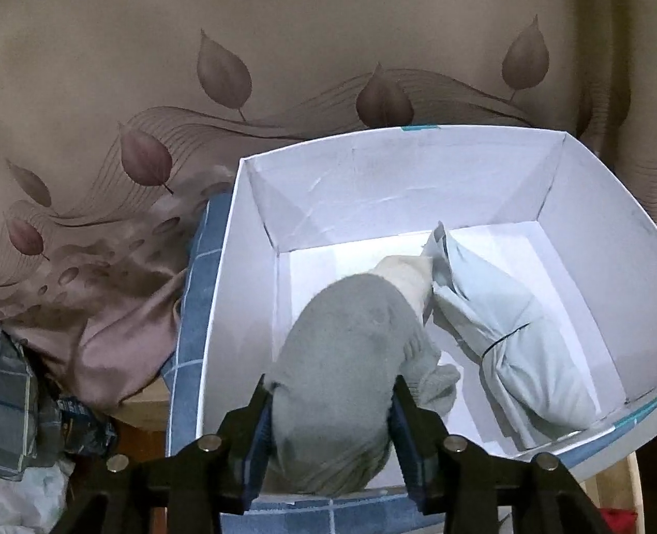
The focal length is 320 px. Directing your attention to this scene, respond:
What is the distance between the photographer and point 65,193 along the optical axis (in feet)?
0.938

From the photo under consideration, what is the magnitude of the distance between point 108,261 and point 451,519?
52.1cm

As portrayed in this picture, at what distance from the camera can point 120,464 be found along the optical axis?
0.057m

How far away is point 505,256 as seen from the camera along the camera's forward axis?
270 mm

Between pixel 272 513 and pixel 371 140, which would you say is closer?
pixel 272 513

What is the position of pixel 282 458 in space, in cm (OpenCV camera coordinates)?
(-1.5, 6.2, 8.9)

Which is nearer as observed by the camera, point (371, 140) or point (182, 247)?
point (371, 140)

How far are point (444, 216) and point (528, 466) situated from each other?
25.3cm

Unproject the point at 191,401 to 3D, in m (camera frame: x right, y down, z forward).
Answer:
(-0.110, 0.105, 0.221)

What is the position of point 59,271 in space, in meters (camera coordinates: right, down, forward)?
(-0.456, -0.005, 0.397)

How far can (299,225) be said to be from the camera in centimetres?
28.2

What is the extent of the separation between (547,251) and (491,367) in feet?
0.555

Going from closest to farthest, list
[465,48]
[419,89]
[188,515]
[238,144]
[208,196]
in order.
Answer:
[188,515] → [465,48] → [419,89] → [238,144] → [208,196]

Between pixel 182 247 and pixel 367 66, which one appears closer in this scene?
pixel 367 66

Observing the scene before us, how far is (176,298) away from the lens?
1.652 feet

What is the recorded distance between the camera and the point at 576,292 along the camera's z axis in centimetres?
23.2

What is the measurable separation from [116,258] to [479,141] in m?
0.491

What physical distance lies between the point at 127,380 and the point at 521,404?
1.885 ft

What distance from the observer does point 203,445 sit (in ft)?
0.230

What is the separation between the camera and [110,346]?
1.577 feet

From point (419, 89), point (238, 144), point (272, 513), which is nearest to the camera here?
point (272, 513)

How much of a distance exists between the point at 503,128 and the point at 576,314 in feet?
0.572

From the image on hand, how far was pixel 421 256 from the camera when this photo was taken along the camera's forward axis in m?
0.224
